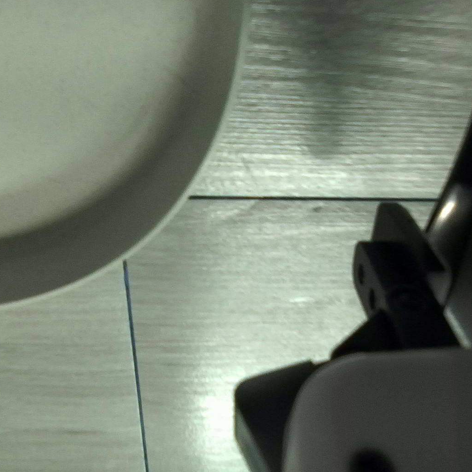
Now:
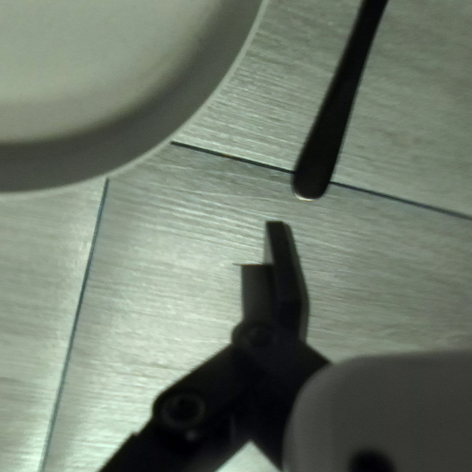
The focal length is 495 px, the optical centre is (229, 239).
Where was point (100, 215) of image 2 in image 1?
[127, 284]
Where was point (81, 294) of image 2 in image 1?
[133, 355]
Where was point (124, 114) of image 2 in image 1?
[116, 184]
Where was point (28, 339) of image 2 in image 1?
[96, 399]
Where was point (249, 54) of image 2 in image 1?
[250, 77]
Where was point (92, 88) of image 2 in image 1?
[71, 165]
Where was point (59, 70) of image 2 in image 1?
[27, 155]
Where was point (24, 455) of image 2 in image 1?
out of view
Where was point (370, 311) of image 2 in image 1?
out of view
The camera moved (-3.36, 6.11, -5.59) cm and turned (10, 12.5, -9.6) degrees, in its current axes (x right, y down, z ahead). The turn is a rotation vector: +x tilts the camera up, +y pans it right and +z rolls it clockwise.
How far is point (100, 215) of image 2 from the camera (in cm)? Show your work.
Same point in image 1: (127, 284)
Lens distortion: small
Corrected for the turn = (127, 284) rotated by (-10, -12.5, 9.6) degrees = (-12, 351)
Disparity in y = 351 − 215 = 136 px
Pixels from centre = 351 − 239 = 112 px
Depth = (focal length × move down − pixels from centre × move ahead) / disparity = (495 × 6.11 − 112 × (-5.59)) / 136 = (3024.45 − (-626.08)) / 136 = 3650.53 / 136 = 26.8 cm
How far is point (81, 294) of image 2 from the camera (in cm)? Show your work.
Same point in image 1: (133, 355)
Lens distortion: small
Corrected for the turn = (133, 355) rotated by (-10, -12.5, 9.6) degrees = (-24, 434)
Disparity in y = 434 − 294 = 140 px
Pixels from centre = 434 − 239 = 195 px
Depth = (focal length × move down − pixels from centre × move ahead) / disparity = (495 × 6.11 − 195 × (-5.59)) / 140 = (3024.45 − (-1090.05)) / 140 = 4114.5 / 140 = 29.4 cm
